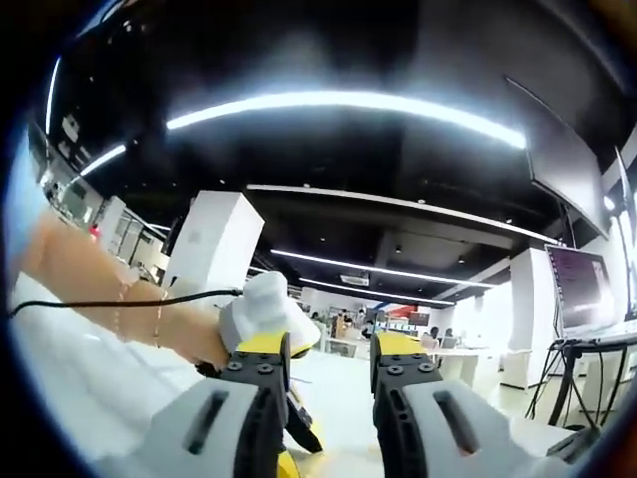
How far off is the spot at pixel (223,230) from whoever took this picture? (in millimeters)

3155 mm

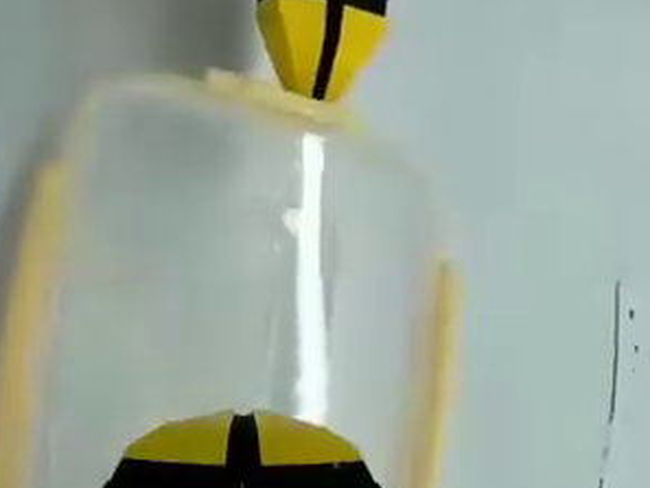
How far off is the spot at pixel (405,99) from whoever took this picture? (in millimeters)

291 mm

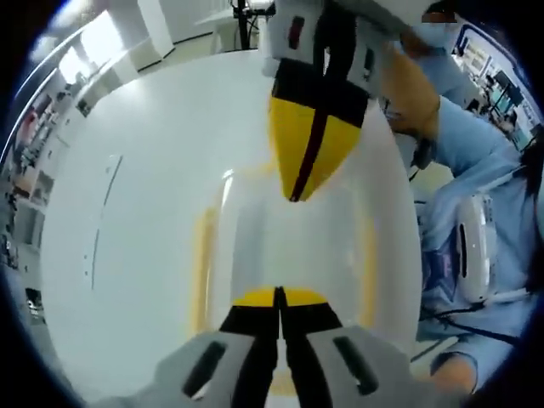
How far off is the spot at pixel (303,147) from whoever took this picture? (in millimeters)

79 mm

